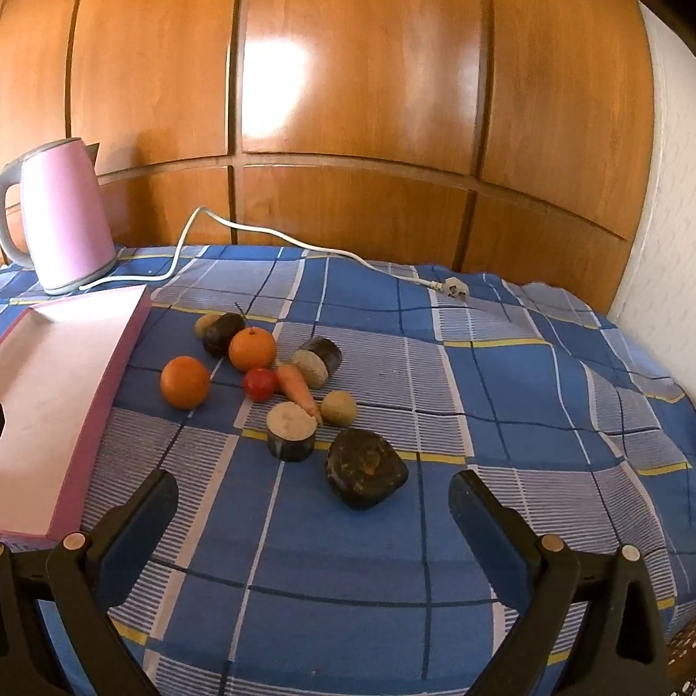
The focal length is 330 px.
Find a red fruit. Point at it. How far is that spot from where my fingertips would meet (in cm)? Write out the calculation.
Where the fingertips would meet: pixel (315, 464), depth ≈ 12.9 cm
Red fruit: pixel (258, 383), depth ≈ 24.5 cm
Ahead = object depth - fingertip depth = 24.5 - 12.9 = 11.6 cm
Right of the fingertips ≈ -4.1 cm
Down from the fingertips ≈ -3.0 cm
Distance = √(ahead² + right² + down²) = √(11.6² + (-4.1)² + (-3.0)²) = 12.7 cm
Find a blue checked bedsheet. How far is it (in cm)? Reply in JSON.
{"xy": [270, 588], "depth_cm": 14.1}
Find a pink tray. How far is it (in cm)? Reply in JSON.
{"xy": [53, 370], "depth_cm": 25.3}
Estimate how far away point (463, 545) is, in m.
0.162
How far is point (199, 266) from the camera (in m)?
0.448
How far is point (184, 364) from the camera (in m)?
0.227
